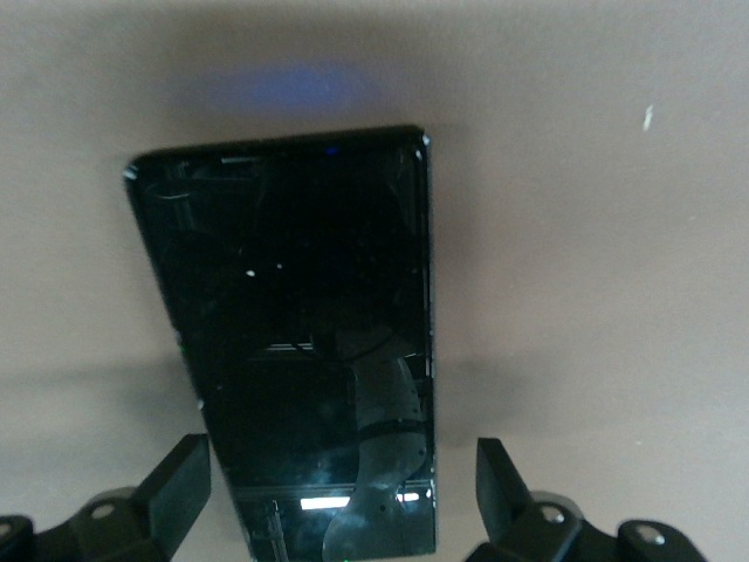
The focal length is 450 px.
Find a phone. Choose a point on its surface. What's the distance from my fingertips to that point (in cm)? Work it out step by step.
Where the fingertips would meet: at (347, 447), depth: about 16.4 cm
Phone: at (289, 245), depth: about 11.2 cm
Forward = object depth - fingertip depth = 11.2 - 16.4 = -5.2 cm
Right of the fingertips: about -1.1 cm
Down from the fingertips: about -6.9 cm
Straight-line distance = sqrt(forward^2 + right^2 + down^2) = sqrt((-5.2)^2 + (-1.1)^2 + (-6.9)^2) = 8.7 cm
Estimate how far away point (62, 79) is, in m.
0.10
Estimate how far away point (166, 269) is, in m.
0.11
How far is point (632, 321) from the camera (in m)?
0.14
